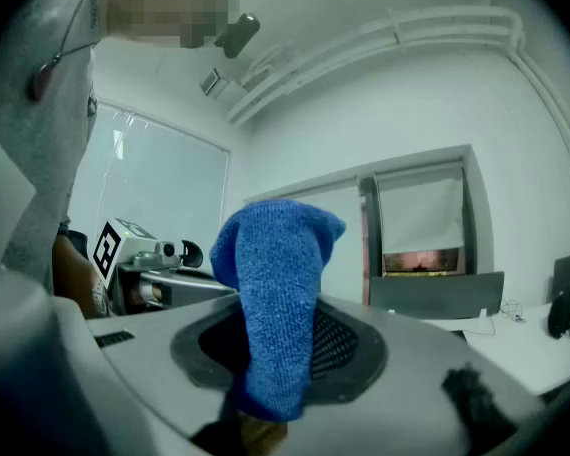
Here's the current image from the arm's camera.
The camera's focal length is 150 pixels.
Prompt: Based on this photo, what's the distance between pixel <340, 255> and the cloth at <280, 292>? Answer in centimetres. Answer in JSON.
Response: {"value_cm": 116.0}

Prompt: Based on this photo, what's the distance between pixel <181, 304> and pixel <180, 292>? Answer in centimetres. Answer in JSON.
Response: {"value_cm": 1.3}

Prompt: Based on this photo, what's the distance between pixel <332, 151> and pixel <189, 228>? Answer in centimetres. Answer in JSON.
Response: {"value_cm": 145.1}

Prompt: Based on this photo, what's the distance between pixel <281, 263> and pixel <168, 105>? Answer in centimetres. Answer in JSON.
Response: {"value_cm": 202.4}

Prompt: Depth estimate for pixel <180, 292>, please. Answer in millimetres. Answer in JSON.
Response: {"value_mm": 116}

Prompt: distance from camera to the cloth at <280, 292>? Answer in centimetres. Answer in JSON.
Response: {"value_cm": 7.2}

